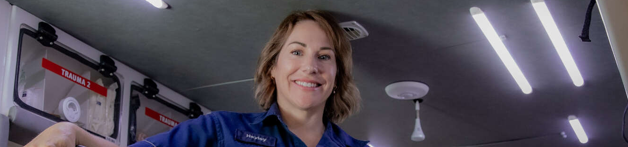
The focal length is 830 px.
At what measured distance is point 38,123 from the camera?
3085 mm

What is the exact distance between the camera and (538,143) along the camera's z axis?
5.58 metres

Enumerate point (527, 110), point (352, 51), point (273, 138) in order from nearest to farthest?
point (273, 138), point (352, 51), point (527, 110)

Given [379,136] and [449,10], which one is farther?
[379,136]

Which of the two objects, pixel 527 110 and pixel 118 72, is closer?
pixel 118 72

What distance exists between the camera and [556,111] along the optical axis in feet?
15.9

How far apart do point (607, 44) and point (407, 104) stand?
48.9 inches

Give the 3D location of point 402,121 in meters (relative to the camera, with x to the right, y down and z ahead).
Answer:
(0.53, 0.29, 5.00)

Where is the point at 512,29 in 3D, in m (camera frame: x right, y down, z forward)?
(0.85, -0.19, 3.56)

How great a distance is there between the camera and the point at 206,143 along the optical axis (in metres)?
1.78

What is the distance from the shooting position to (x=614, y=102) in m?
4.68

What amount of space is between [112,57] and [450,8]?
1535 mm

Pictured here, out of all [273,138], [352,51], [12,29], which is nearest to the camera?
[273,138]

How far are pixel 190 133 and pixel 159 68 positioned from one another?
87.8 inches

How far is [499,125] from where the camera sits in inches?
202

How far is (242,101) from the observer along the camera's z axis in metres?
4.55

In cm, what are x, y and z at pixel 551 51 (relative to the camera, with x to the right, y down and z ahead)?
(109, -10, 384)

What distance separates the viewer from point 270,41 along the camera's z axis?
2.50 m

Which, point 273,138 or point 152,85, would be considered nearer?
point 273,138

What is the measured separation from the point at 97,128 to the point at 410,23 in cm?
140

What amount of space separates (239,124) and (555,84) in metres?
2.86

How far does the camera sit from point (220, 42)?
3.64 meters

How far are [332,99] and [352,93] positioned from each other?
0.08 meters
